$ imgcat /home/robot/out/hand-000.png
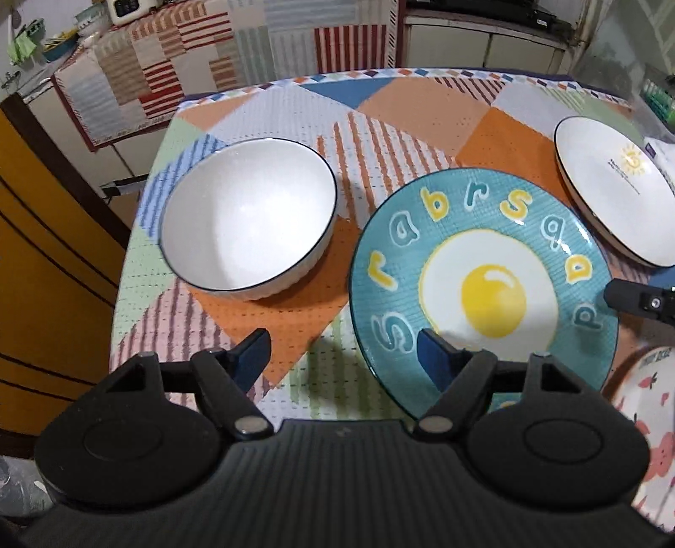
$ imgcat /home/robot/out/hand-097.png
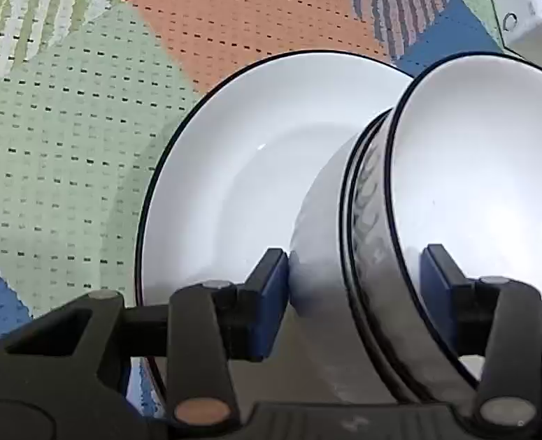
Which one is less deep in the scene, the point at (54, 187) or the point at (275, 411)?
the point at (275, 411)
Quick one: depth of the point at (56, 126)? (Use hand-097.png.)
20.3cm
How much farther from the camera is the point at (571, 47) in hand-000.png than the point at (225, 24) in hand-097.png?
50.8cm
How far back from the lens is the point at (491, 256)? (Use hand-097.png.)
18.1cm
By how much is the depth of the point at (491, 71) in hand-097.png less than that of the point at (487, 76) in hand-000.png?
19.7cm
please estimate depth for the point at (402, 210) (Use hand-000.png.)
21.8cm
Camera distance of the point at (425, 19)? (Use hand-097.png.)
33.8cm
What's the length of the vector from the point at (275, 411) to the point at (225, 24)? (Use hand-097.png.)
22.9cm
